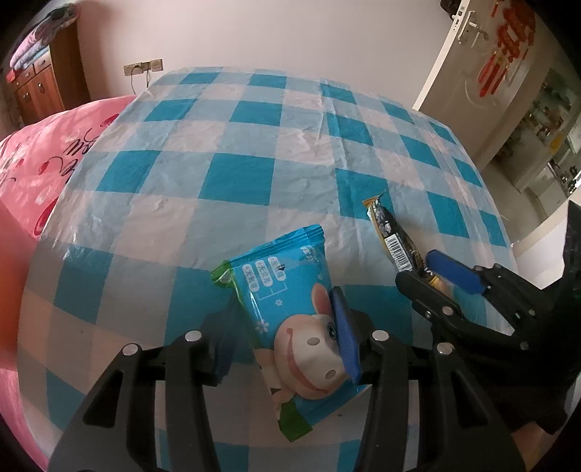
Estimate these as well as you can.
Note to self: check how much farther point x=464, y=141 is from the camera than point x=283, y=363. (Unit: m) Just the number. 0.892
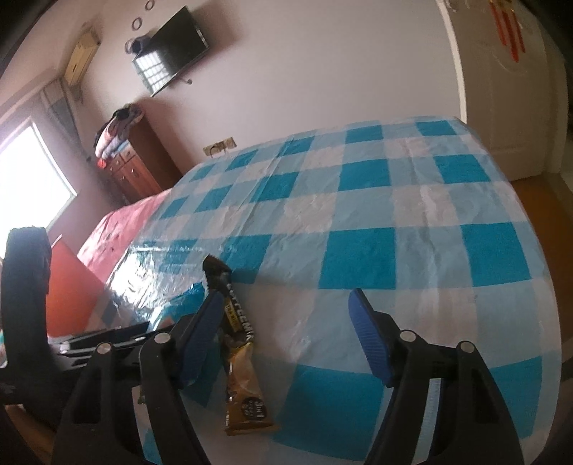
Note to self: check how much farther point x=173, y=126 is from the camera than point x=305, y=414. (Unit: m) Just the number. 1.499
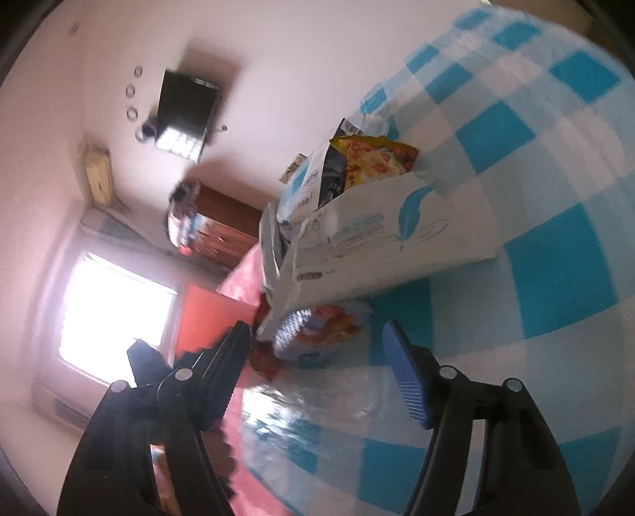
Note to self: check how much farther point x=160, y=134 is from the camera than point x=184, y=372. (Unit: m) Just the number. 1.298
